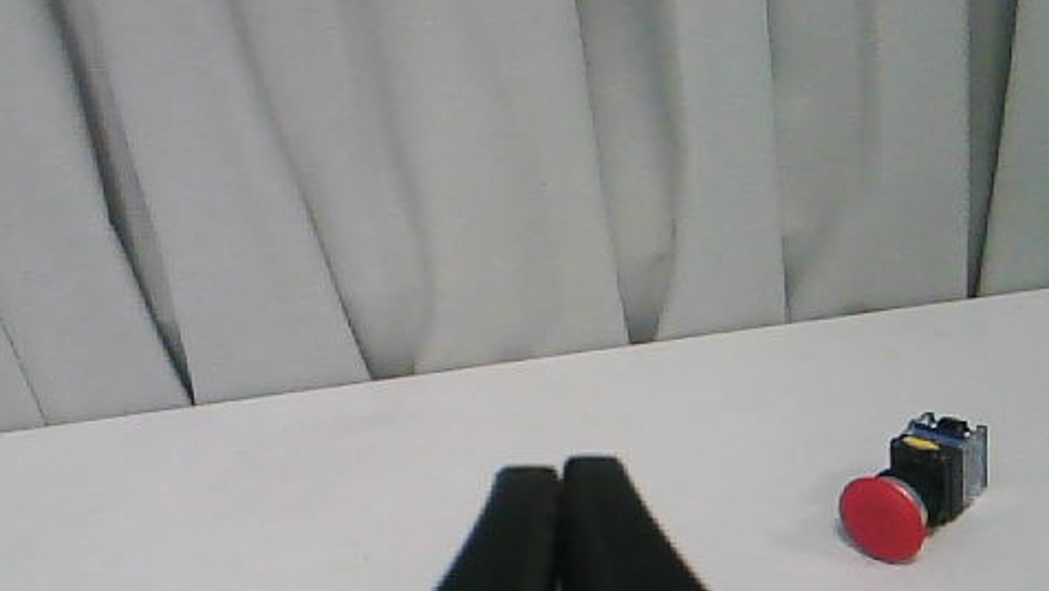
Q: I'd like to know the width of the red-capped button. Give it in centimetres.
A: Roughly 3.6 cm
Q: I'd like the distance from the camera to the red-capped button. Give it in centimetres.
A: Roughly 46.3 cm
